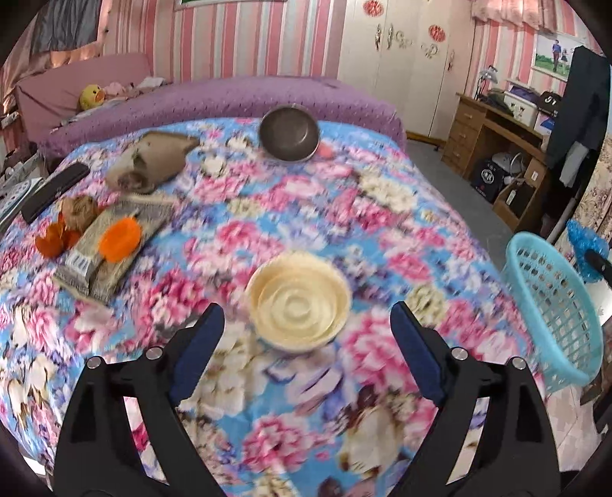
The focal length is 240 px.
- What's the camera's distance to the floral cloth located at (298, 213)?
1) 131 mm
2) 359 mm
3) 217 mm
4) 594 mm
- 3)
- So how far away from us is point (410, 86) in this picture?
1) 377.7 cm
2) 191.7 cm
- 2)
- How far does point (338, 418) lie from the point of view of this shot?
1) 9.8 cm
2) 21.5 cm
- 1)
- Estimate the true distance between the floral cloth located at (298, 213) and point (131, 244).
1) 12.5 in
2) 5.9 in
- 2)
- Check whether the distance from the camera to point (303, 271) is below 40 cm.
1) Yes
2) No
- 1)
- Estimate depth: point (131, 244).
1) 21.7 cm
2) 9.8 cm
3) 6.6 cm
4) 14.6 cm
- 4)
